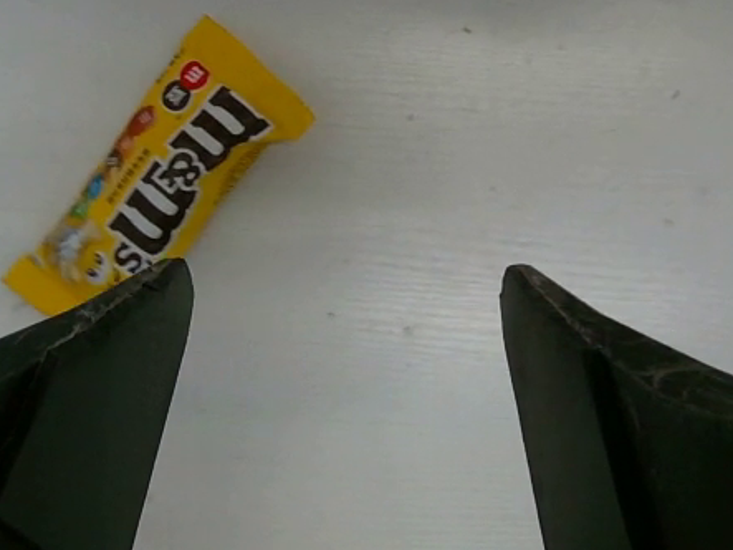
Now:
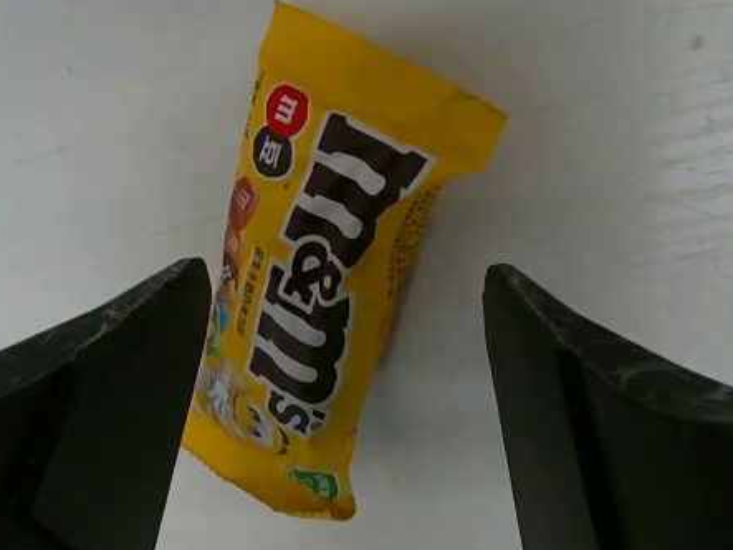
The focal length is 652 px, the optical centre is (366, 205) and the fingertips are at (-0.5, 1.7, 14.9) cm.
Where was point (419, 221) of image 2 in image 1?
[251, 158]
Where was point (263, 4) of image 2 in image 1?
[193, 13]
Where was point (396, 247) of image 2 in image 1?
[233, 169]
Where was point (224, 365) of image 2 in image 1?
[84, 224]
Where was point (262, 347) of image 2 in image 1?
[125, 212]
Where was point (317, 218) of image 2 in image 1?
[192, 140]
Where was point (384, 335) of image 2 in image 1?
[206, 221]
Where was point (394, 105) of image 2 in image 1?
[261, 93]
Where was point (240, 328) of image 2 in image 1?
[110, 198]
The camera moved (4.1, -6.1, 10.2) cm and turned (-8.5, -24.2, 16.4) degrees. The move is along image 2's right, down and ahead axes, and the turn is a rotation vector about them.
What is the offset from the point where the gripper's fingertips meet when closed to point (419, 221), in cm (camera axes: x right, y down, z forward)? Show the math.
In image 1: (251, 158)
Lens distortion: small
Corrected for the turn = (251, 158) rotated by (8.5, 24.2, -16.4) degrees = (504, 53)
Parallax in y = 53 - 221 = -168 px
Pixels from centre = 53 - 205 = -152 px
Depth = (focal length × move down - pixels from centre × move ahead) / parallax = (652 × (-6.1) - (-152) × 10.2) / (-168) = (-3977.2 - (-1550.4)) / (-168) = -2426.8 / (-168) = 14.4 cm
Right of the camera = (x - centre x) × depth / focal length = (419 - 366) × 14.4 / 652 = 1.2 cm
Down from the camera = (y - centre y) × depth / focal length = (221 - 205) × 14.4 / 652 = 0.4 cm
From the fingertips = (right, down, depth) - fingertips = (1.2, 0.4, 14.4) - (-0.5, 1.7, 14.9) = (1.7, -1.3, -0.5) cm
Would closing now pinch that exact spot? maybe
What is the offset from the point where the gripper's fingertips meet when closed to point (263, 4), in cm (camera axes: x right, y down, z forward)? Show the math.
In image 1: (193, 13)
Lens distortion: small
Corrected for the turn = (193, 13) rotated by (8.5, 24.2, -16.4) degrees = (406, -69)
Parallax in x = 406 - 263 = 143 px
Pixels from centre = 406 - 366 = 40 px
Depth = (focal length × move right - pixels from centre × move ahead) / parallax = (652 × 4.1 - 40 × 10.2) / 143 = (2673.2 - 408) / 143 = 2265.2 / 143 = 15.8 cm
Right of the camera = (x - centre x) × depth / focal length = (263 - 366) × 15.8 / 652 = -2.5 cm
Down from the camera = (y - centre y) × depth / focal length = (4 - 205) × 15.8 / 652 = -4.9 cm
From the fingertips = (right, down, depth) - fingertips = (-2.5, -4.9, 15.8) - (-0.5, 1.7, 14.9) = (-2.0, -6.6, 0.9) cm
Would closing now pinch that exact spot? no
